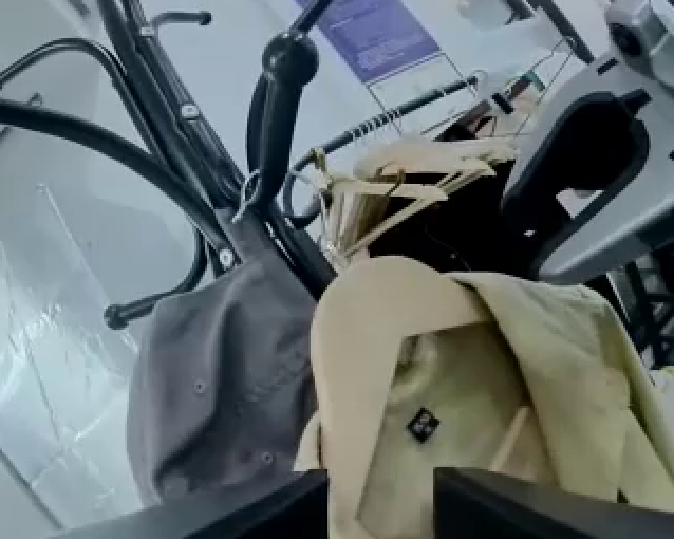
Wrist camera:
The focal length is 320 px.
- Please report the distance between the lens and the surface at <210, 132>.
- about 8.2 in
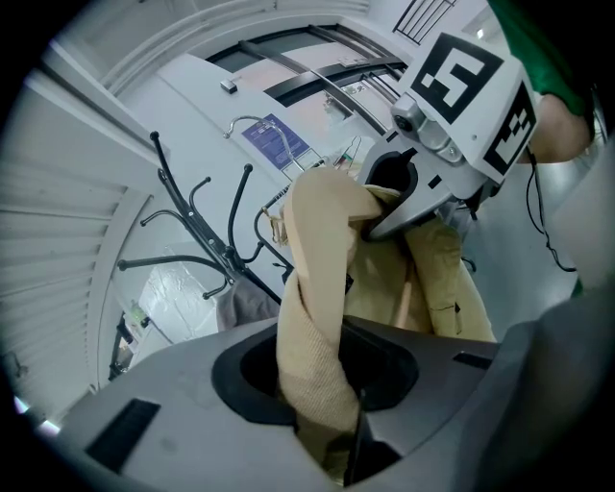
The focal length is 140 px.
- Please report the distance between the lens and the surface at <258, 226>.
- about 36.7 in
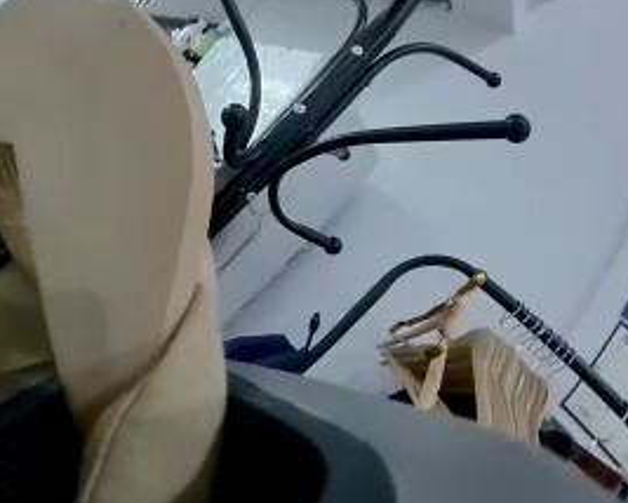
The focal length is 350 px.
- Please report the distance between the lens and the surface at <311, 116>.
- about 14.3 in
